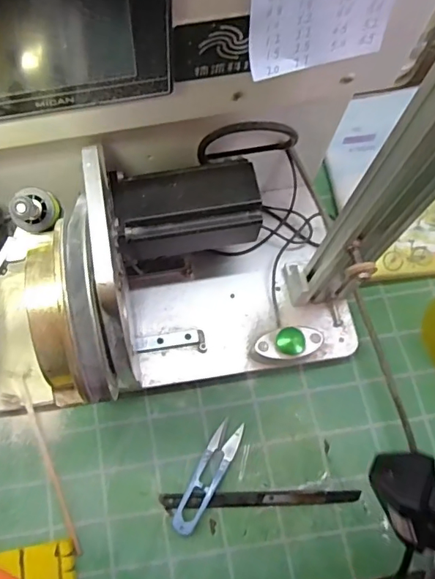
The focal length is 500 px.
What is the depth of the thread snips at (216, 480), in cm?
42.8
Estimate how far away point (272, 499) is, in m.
0.419
